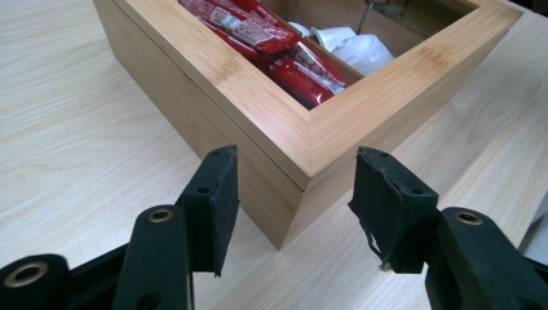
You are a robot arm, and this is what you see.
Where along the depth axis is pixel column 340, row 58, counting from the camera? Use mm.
approximately 172 millimetres
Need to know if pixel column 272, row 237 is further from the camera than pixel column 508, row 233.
no
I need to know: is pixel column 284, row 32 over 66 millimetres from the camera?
yes
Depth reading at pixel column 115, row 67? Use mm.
approximately 249 millimetres
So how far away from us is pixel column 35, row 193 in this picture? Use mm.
approximately 175 millimetres
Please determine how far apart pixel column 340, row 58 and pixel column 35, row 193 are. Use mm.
approximately 208 millimetres
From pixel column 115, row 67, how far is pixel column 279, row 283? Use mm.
approximately 227 millimetres
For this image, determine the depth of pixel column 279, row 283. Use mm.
approximately 161 millimetres
